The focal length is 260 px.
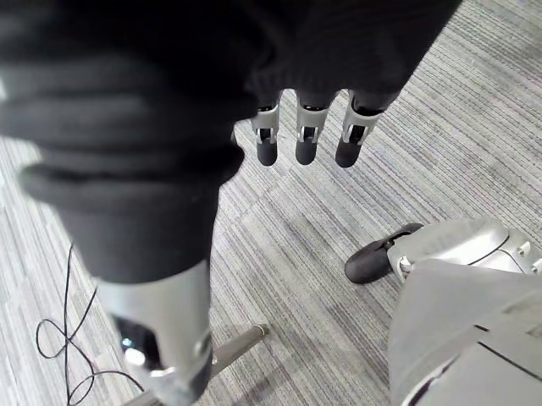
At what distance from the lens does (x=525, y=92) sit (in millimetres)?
489

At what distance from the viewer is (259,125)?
162mm

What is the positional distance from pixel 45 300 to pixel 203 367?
3.695ft

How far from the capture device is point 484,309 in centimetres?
14.3

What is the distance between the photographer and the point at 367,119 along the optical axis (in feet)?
0.44

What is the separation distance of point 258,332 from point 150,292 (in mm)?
590

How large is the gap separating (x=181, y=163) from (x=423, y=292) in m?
0.21

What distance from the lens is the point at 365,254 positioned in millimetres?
487

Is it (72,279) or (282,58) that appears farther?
(72,279)

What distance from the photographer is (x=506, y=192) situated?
1.594 feet

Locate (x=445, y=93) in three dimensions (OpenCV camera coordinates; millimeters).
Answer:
(385, -254, 542)

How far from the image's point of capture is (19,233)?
1.00 m

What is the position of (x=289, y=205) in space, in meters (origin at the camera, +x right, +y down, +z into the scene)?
(0.061, -0.016, 0.619)

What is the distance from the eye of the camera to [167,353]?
7.2cm

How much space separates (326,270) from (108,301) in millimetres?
542

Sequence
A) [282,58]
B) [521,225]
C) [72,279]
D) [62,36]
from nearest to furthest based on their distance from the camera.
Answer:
[62,36]
[282,58]
[521,225]
[72,279]

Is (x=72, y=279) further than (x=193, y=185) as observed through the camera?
Yes

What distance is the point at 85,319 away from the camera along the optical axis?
0.82 meters

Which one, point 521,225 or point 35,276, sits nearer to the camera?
point 521,225

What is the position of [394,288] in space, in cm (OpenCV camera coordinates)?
(26.1, 15.2, 51.4)

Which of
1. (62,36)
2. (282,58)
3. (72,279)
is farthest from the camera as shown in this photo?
(72,279)

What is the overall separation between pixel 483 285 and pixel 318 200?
43.5cm

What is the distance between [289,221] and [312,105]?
49.1 cm
